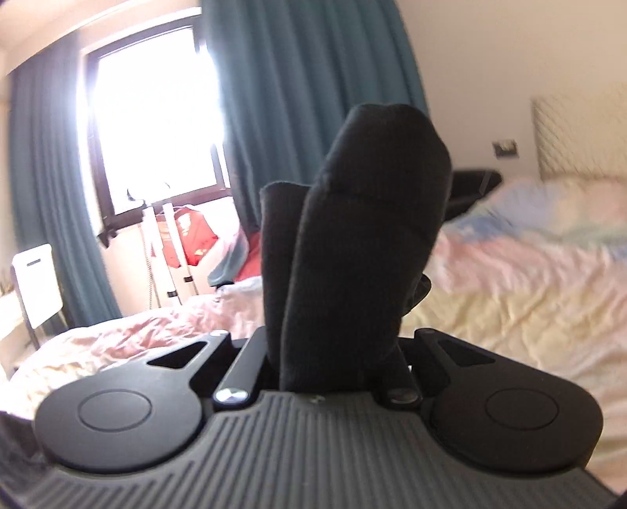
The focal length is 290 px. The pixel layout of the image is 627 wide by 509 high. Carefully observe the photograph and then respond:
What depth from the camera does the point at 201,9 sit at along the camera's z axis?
1384 mm

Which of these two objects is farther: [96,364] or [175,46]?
[175,46]

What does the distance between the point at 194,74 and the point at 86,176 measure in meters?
1.034

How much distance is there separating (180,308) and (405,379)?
2.348 ft

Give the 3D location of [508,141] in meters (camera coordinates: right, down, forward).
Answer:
(1.011, -0.554, 1.262)

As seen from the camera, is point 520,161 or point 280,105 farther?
point 280,105

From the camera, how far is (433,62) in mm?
1619

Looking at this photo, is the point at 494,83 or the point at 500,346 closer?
the point at 500,346

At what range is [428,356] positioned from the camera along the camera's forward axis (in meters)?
0.074

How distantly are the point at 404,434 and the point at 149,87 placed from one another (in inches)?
91.21

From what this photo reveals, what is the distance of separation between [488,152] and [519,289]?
1.310m

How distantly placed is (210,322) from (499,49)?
1.732 metres

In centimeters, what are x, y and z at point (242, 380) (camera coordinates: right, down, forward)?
(-1.8, 3.2, 6.3)

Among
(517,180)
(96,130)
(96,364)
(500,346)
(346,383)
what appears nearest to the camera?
(346,383)

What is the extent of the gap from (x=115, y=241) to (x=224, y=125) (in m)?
1.040

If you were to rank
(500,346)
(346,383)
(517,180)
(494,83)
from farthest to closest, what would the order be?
(494,83)
(517,180)
(500,346)
(346,383)

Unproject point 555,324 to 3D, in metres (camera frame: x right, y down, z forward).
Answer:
(0.371, 0.125, 0.337)

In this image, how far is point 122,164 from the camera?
165.7 cm

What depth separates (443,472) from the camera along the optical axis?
34 mm

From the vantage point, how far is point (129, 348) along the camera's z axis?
1.672ft

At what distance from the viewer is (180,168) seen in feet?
5.827

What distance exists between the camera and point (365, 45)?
5.505 ft

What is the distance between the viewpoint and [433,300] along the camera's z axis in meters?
0.527
